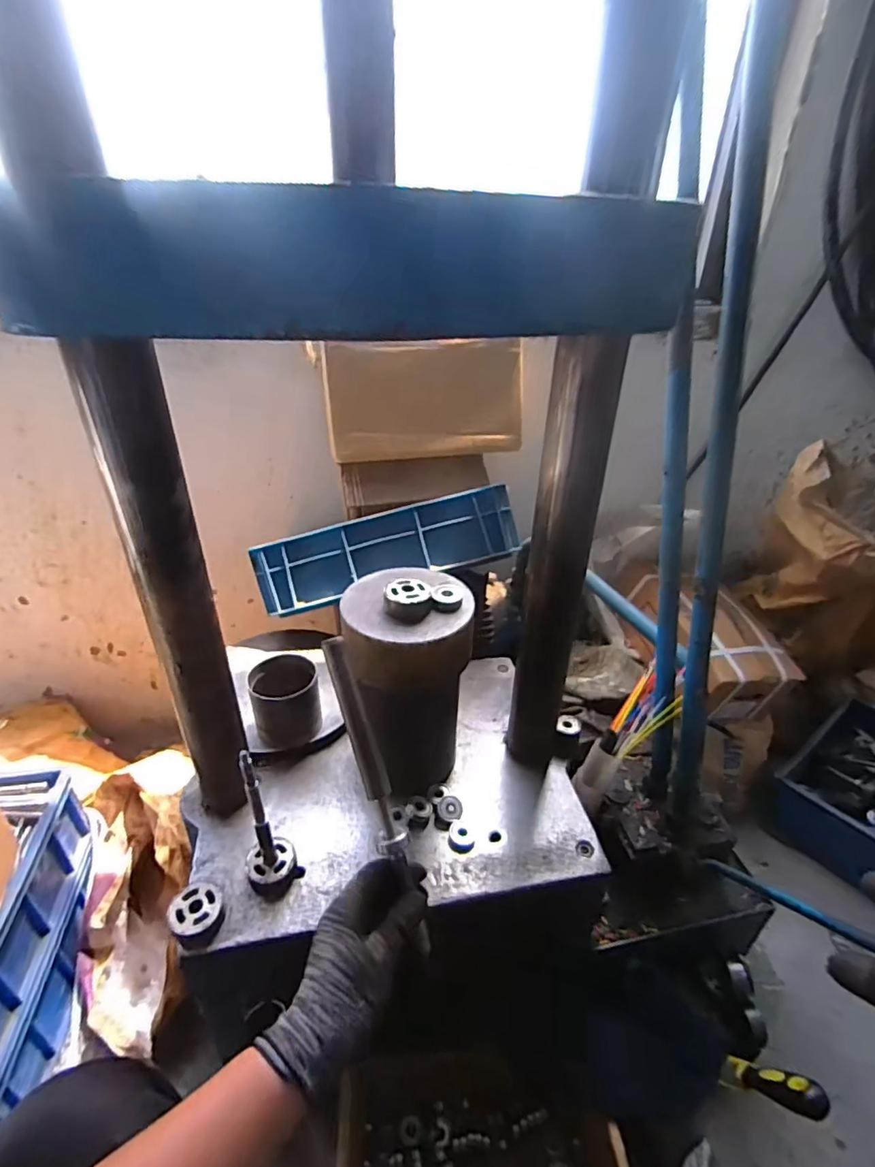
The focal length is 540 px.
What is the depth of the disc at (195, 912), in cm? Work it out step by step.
Edge pixels: (196, 883), (196, 950)
Real size ≈ 6.8 cm
Apparent size = 950 - 883 = 67 px
Depth = focal length · real size / apparent size = 540 · 6.8 / 67 = 54.8 cm
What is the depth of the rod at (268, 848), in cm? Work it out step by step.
Edge pixels: (247, 751), (257, 894)
Real size ≈ 14.6 cm
Apparent size = √((257 - 247)² + (894 - 751)²) = 143 px
Depth = focal length · real size / apparent size = 540 · 14.6 / 143 = 55.1 cm
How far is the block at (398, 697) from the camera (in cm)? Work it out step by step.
Edge pixels: (397, 567), (443, 785)
Real size ≈ 26.9 cm
Apparent size = √((443 - 397)² + (785 - 567)²) = 223 px
Depth = focal length · real size / apparent size = 540 · 26.9 / 223 = 65.1 cm
